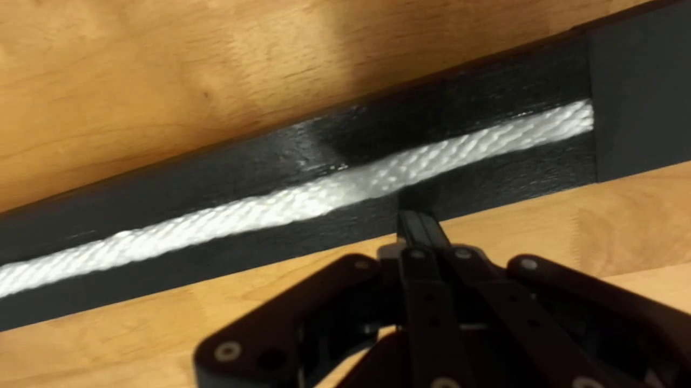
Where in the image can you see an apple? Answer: This image doesn't seem to have an apple in it.
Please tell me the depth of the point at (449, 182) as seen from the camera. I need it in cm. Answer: approx. 18.2 centimeters
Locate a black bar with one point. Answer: (346, 142)
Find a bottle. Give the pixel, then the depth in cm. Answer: I'd need a view that shows the bottle, and this one doesn't.
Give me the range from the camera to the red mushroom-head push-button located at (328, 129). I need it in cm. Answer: I can't answer that: there isn't a red mushroom-head push-button in the photo.
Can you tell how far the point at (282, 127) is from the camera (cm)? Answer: approx. 17.7 centimeters
